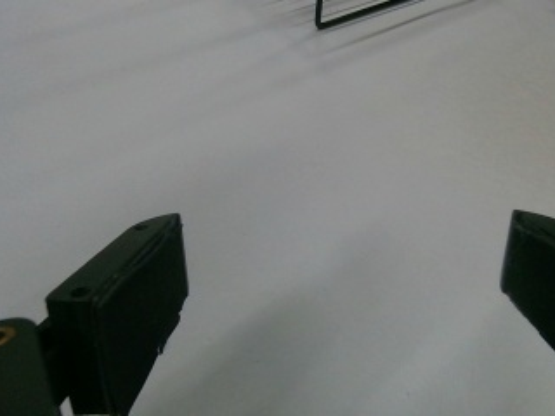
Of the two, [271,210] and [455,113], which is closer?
[271,210]

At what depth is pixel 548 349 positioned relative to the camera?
13.7cm

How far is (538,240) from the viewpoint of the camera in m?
0.076

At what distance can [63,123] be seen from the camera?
206 mm

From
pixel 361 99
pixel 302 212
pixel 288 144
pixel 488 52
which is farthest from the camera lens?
pixel 488 52

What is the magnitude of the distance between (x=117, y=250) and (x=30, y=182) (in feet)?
0.444

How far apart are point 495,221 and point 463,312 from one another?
5.4cm

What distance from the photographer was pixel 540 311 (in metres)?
0.077

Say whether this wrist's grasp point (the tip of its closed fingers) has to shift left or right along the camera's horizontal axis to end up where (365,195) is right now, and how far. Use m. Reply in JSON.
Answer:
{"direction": "right", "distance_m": 0.025}

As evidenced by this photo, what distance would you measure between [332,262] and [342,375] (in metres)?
0.045

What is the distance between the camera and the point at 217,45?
0.254 meters

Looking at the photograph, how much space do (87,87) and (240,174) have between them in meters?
0.111

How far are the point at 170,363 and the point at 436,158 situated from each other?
0.524 ft

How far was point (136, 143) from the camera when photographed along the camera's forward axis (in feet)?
0.651

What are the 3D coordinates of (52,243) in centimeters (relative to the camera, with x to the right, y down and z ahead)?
(-9.3, 1.5, 16.3)

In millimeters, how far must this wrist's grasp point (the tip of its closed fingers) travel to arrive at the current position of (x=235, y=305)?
58

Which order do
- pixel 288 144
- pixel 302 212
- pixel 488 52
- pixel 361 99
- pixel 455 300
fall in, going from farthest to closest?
pixel 488 52
pixel 361 99
pixel 288 144
pixel 302 212
pixel 455 300

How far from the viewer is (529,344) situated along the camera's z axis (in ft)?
0.455

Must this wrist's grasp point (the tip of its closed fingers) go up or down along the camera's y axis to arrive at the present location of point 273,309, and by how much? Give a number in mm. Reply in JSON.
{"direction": "down", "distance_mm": 32}

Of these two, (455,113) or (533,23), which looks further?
(533,23)

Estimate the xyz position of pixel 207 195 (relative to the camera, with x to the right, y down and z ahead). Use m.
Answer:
(-0.033, -0.006, 0.180)

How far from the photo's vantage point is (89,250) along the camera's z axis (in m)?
0.161

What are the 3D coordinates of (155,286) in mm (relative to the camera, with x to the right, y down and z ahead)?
(-25, 16, 78)

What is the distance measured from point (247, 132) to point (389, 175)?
79 millimetres

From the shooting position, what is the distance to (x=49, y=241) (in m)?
0.163

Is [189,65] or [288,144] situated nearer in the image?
[288,144]

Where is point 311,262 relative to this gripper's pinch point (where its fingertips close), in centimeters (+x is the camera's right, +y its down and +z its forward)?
(-0.4, 1.6, 4.7)
